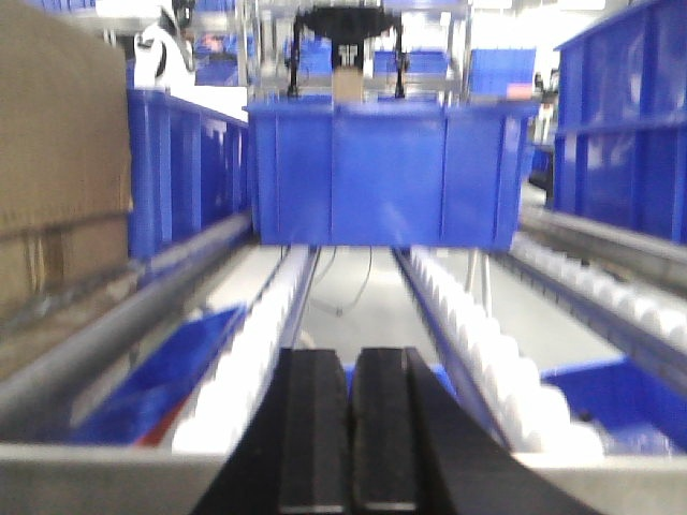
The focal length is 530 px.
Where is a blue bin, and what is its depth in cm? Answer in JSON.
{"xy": [388, 172], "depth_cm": 63.4}
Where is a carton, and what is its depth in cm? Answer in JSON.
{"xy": [54, 161], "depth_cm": 32.6}
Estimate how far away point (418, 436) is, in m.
0.085
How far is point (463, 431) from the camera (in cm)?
8.1
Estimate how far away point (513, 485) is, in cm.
6.6
